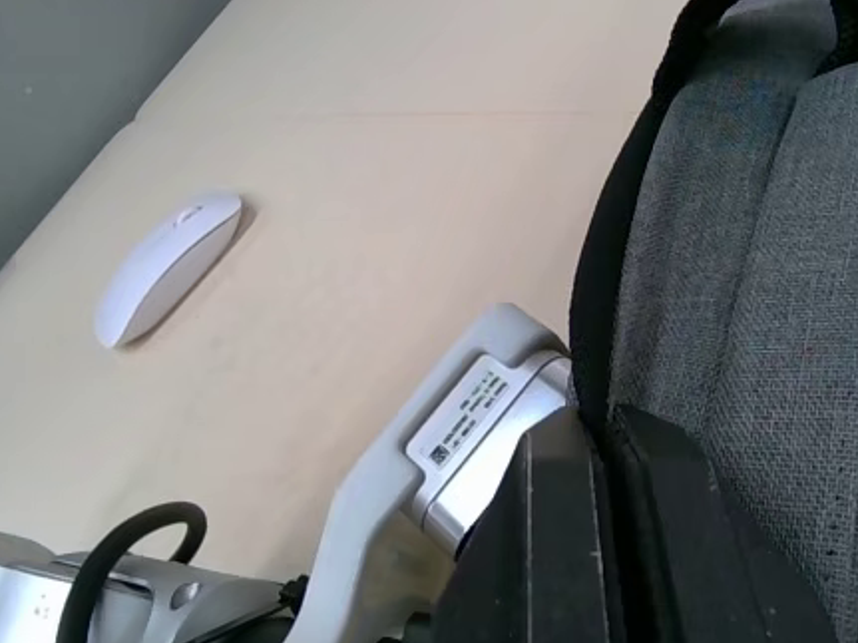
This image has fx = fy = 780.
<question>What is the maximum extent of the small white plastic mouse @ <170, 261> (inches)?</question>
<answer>Physically, the small white plastic mouse @ <170, 261> is about 4.4 inches in length.</answer>
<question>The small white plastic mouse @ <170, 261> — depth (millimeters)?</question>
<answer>From the lens, the small white plastic mouse @ <170, 261> is about 434 millimeters away.</answer>
